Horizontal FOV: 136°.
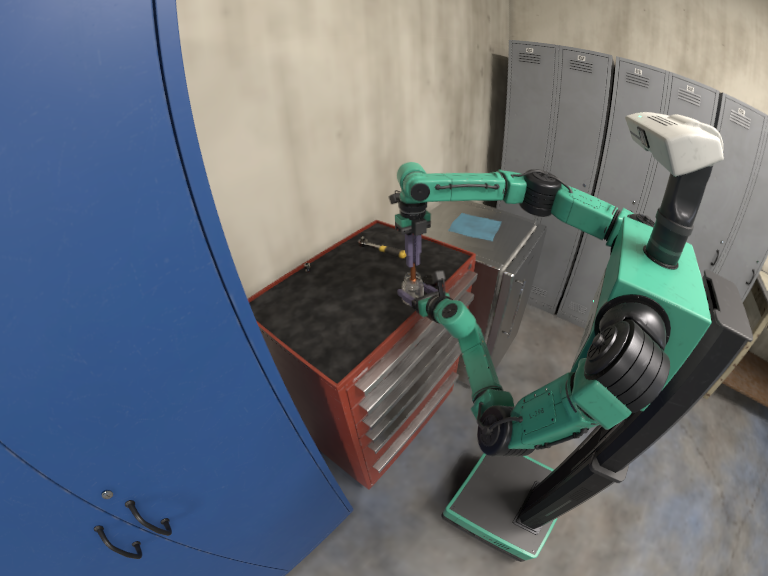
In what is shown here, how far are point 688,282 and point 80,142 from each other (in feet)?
2.479

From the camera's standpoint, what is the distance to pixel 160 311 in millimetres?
327

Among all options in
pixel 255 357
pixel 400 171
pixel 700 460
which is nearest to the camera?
pixel 255 357

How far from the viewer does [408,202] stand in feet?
2.338

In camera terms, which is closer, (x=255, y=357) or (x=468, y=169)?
(x=255, y=357)

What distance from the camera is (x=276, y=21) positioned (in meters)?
0.635

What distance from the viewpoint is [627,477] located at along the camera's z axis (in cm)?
116.2

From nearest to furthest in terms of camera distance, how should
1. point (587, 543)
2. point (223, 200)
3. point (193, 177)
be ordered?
point (193, 177) → point (223, 200) → point (587, 543)

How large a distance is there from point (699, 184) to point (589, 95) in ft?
4.921

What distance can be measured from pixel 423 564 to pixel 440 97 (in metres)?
2.131

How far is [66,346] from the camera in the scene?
0.230m

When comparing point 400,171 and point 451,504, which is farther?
point 451,504

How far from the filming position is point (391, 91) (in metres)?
1.094

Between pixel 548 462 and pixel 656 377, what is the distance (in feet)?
4.748

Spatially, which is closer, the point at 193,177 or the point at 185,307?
the point at 193,177

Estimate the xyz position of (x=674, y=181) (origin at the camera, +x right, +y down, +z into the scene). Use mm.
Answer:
(399, -146, 298)

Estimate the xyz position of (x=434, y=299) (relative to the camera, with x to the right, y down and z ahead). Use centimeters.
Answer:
(11.9, 2.7, 75.7)

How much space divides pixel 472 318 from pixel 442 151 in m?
1.149

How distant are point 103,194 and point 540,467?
156.5 cm

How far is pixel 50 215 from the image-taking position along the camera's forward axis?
7.27 inches

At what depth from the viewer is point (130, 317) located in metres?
0.295

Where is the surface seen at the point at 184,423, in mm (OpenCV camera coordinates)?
(-307, 209, 401)

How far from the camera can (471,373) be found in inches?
24.87
